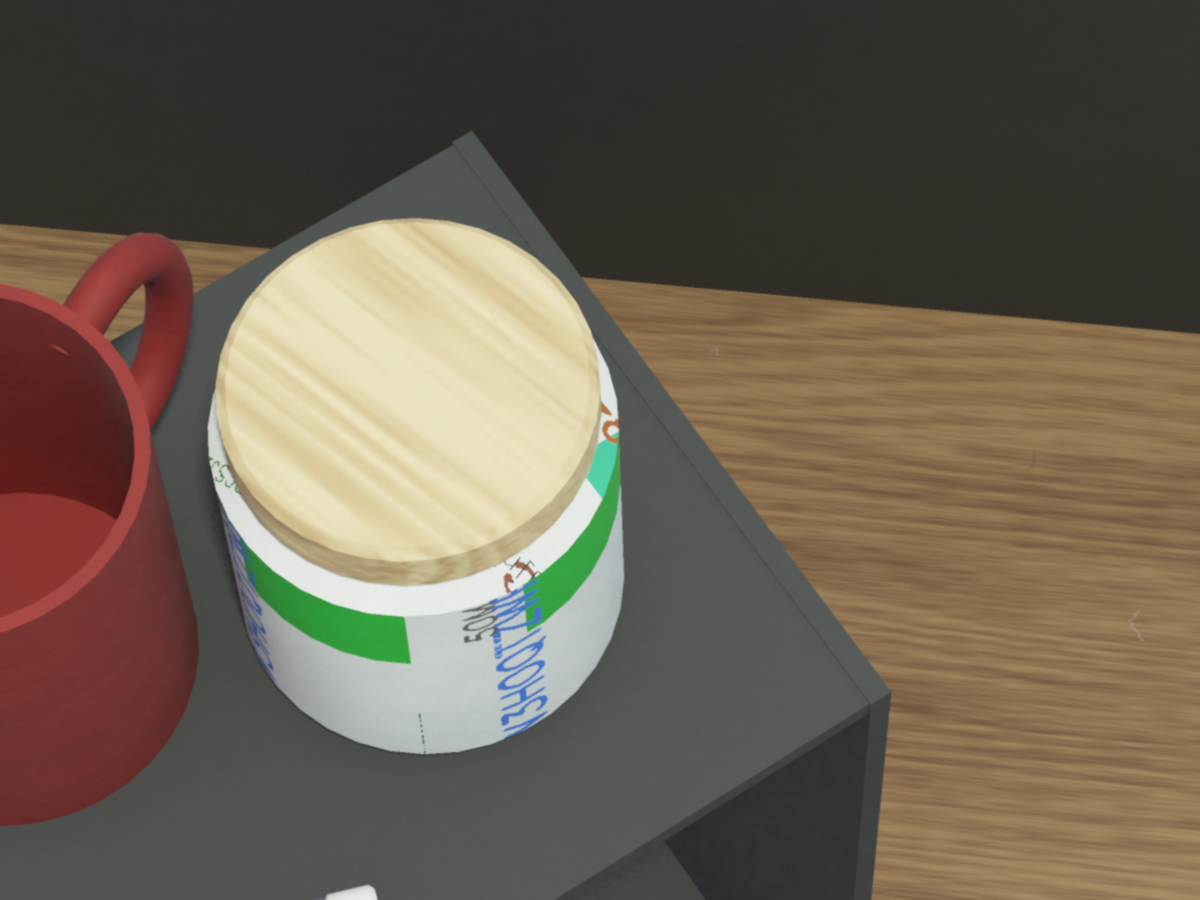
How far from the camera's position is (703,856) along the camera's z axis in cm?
115.6

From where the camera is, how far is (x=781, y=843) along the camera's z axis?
1072mm

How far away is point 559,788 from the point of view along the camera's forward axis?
0.93 meters

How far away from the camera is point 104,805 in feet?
3.05

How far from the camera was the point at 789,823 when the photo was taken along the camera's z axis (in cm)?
105.4

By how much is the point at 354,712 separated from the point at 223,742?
36mm

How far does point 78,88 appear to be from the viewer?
3.960ft

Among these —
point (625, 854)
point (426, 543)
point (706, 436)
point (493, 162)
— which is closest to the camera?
point (426, 543)

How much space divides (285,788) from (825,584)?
0.32m

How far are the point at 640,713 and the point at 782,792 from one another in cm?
11.6

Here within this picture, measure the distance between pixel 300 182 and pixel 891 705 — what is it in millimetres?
216

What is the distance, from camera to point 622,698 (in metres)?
0.94

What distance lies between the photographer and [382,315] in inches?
34.29

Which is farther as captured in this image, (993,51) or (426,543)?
(993,51)

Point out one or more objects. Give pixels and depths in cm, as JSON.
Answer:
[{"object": "jar", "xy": [420, 485], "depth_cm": 85.5}]

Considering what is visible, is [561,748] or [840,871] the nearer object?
[561,748]

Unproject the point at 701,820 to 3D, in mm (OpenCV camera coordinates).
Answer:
(25, 93, 1136)

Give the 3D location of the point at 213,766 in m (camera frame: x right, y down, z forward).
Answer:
(-0.080, 0.065, 0.933)
